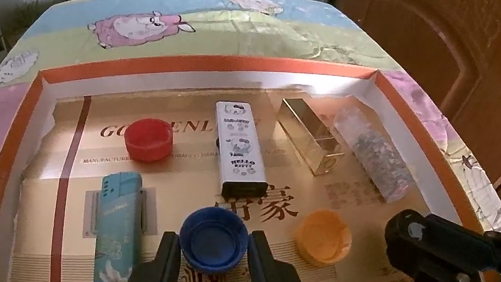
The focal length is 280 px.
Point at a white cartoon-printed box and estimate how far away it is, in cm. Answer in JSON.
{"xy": [241, 148], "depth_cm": 16.6}
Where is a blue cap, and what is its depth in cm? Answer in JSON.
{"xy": [214, 243], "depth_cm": 12.1}
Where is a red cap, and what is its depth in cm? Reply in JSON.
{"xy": [147, 139], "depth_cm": 16.8}
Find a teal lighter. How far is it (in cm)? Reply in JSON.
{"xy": [117, 236], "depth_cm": 12.5}
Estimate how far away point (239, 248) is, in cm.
11.9
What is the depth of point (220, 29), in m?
0.309
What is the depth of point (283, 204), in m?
0.160
